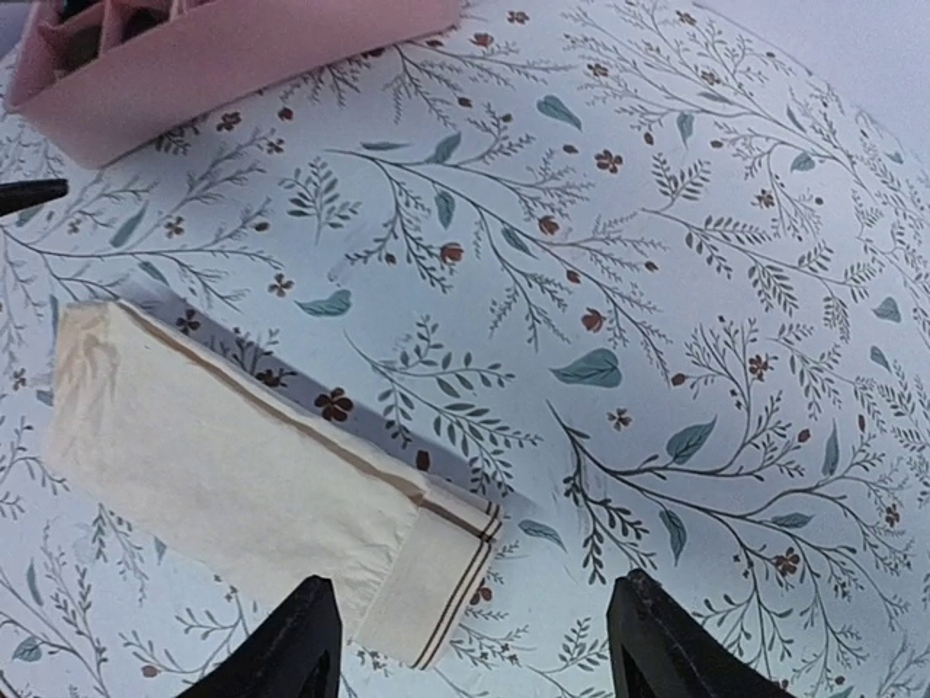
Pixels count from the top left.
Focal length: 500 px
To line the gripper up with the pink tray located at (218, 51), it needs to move 14.3 cm left.
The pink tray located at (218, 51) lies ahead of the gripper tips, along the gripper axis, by 21.3 cm.
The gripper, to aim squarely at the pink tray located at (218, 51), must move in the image up.
